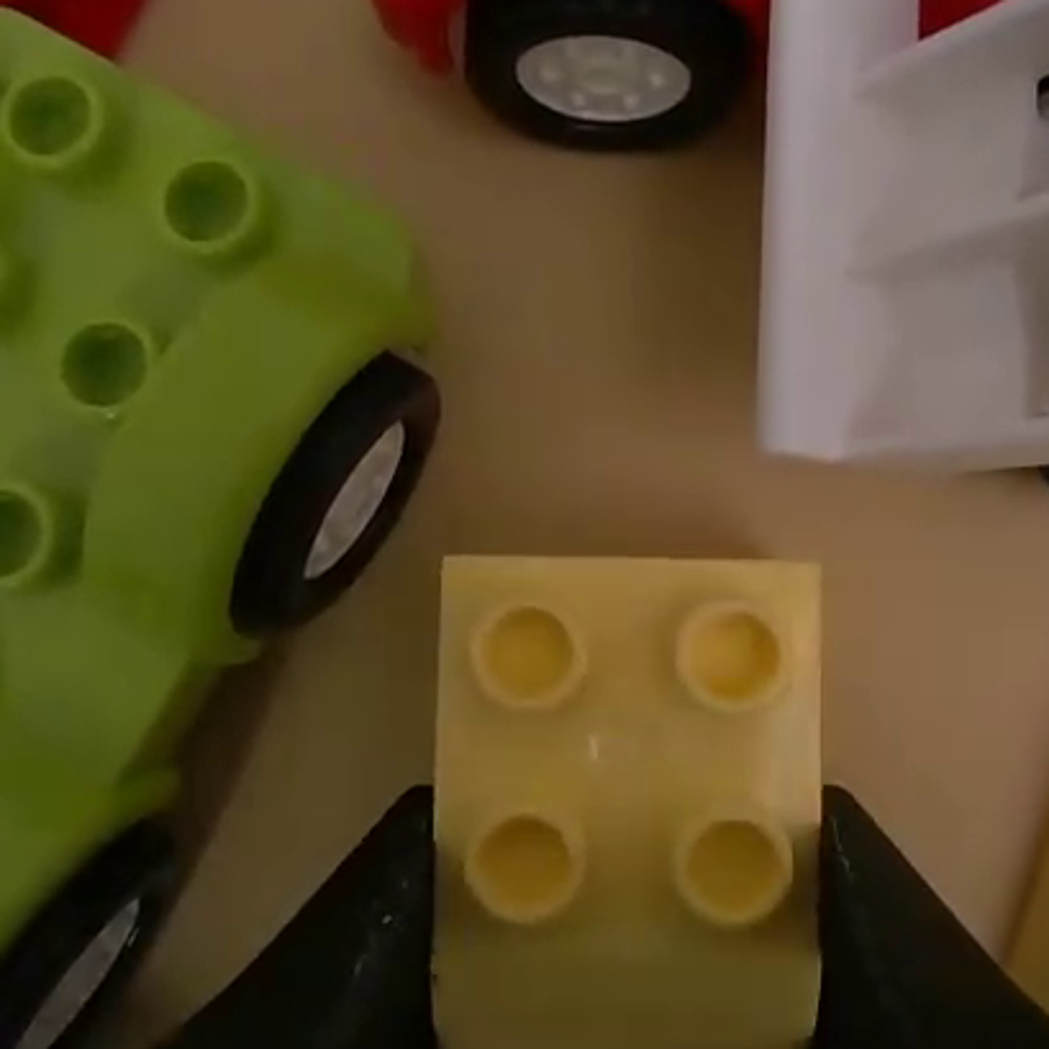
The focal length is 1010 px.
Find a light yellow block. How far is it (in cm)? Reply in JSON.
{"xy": [629, 704], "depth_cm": 8.5}
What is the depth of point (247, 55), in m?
0.112
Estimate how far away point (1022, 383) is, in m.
0.073
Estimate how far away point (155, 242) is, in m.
0.086
